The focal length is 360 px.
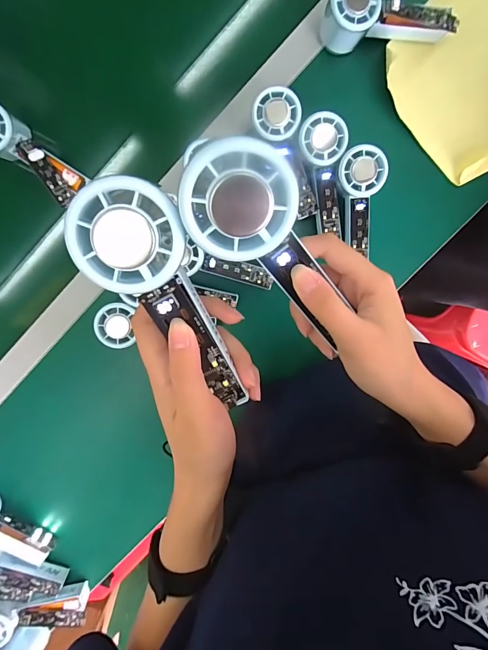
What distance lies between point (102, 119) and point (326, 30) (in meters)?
0.465

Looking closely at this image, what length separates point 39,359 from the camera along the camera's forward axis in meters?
0.540

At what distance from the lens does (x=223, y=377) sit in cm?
23.2

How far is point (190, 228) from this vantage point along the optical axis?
176 millimetres

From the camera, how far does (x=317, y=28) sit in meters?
0.437

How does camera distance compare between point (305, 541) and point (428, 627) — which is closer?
point (428, 627)

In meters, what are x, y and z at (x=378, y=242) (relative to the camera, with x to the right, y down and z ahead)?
(0.196, -0.121, 0.513)

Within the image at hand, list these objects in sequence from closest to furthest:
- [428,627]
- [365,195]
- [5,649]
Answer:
1. [428,627]
2. [365,195]
3. [5,649]

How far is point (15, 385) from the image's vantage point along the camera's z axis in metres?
0.538

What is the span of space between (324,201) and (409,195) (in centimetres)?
13.4

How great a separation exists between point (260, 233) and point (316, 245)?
0.062m

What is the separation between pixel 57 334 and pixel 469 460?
0.525 m

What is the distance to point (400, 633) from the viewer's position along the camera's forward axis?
0.592 ft

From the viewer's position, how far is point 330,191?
0.441 meters

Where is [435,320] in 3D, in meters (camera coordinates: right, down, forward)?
(0.478, -0.013, 0.882)

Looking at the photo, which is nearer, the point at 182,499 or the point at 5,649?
the point at 182,499

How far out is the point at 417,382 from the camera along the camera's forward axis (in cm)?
23.1

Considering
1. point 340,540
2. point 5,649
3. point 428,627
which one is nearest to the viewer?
point 428,627

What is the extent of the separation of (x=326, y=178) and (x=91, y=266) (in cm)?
33.9

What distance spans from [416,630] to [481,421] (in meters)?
0.130

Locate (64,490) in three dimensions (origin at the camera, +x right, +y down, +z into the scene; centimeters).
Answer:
(-28.8, 26.6, 59.5)

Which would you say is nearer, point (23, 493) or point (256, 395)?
point (256, 395)

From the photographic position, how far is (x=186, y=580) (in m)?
0.264
